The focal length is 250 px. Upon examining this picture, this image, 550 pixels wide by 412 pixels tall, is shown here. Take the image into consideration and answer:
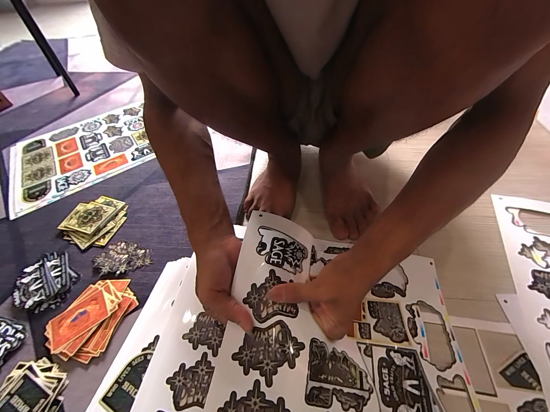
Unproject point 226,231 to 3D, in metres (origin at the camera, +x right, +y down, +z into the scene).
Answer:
(-0.064, 0.034, 0.328)

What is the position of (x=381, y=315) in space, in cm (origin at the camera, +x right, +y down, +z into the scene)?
(14.3, 14.7, 33.0)

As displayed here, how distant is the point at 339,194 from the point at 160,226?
1.128 ft

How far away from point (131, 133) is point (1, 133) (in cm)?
39.6

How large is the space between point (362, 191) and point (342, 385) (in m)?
0.30

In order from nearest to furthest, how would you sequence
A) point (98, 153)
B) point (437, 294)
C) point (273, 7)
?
point (273, 7), point (437, 294), point (98, 153)

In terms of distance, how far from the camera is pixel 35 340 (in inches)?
13.81

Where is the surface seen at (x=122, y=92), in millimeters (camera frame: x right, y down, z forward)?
(-527, -396, 854)

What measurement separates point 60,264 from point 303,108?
0.49 m

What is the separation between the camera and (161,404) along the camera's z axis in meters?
0.28

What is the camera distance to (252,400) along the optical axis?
23.8 centimetres

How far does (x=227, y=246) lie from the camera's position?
31.5 centimetres

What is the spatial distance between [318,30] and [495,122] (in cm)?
22.1

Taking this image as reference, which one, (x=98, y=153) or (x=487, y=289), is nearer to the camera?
(x=487, y=289)

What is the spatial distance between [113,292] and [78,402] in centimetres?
13.5

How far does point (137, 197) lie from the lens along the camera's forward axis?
528mm

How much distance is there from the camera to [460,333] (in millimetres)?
326

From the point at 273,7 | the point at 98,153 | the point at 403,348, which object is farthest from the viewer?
the point at 98,153

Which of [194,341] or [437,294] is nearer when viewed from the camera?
[194,341]

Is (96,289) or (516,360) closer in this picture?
(516,360)

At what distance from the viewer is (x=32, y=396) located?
30.4 cm

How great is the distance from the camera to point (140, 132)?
0.69 m

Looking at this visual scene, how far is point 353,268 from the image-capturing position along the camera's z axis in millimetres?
277
